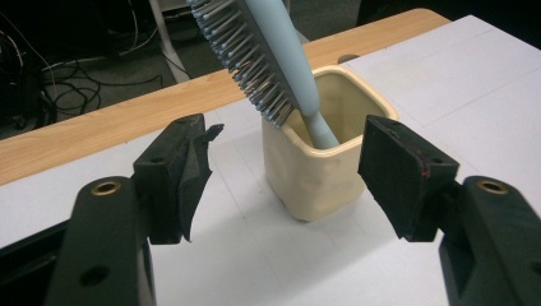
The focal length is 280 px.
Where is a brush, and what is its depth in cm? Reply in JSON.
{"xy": [246, 27], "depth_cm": 13.8}
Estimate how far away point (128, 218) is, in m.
0.06
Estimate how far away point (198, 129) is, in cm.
10.7
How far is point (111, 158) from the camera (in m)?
0.31
